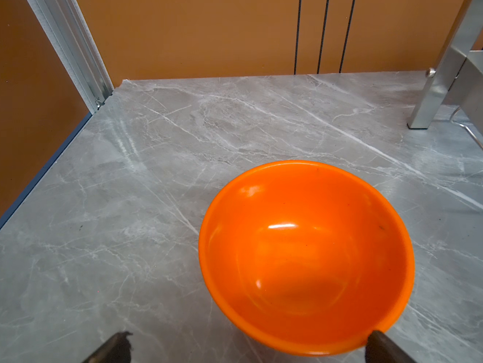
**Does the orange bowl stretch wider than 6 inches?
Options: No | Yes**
No

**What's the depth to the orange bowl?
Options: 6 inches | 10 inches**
6 inches

